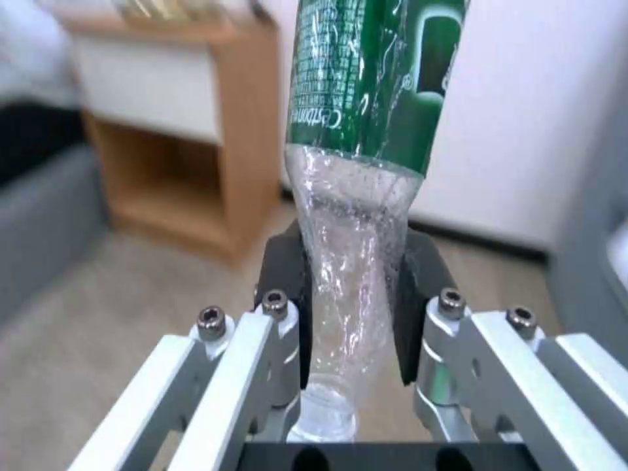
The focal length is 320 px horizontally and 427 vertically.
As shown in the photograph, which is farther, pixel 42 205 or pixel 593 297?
pixel 42 205

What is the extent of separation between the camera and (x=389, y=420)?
588mm

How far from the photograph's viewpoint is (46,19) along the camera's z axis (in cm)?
73.2

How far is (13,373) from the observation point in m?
0.612

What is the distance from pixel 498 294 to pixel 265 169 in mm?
700

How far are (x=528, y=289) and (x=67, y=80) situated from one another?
1.262 meters

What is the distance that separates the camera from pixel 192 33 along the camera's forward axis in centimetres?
63.4

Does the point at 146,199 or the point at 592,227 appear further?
the point at 146,199

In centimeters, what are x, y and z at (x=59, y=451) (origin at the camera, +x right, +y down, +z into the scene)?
(-42.0, 26.4, 52.2)

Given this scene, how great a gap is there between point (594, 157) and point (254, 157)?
32.59 inches

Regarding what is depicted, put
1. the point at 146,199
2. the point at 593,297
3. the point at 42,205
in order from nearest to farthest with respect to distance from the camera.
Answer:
1. the point at 593,297
2. the point at 42,205
3. the point at 146,199

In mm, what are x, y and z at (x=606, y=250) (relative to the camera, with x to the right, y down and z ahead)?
(554, 19, 600)

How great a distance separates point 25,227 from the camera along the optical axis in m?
0.708

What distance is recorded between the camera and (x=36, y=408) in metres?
0.569

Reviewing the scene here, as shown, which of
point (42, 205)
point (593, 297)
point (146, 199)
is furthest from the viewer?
point (146, 199)

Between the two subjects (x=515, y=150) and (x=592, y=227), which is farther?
(x=515, y=150)

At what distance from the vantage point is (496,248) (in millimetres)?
939

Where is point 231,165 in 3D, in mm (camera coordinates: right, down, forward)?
(-203, -131, 772)

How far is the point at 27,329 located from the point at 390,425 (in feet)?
2.545

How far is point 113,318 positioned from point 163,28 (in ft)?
1.601

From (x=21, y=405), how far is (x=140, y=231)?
409 millimetres

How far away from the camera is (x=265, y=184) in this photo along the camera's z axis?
96.6 cm

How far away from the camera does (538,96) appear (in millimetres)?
770
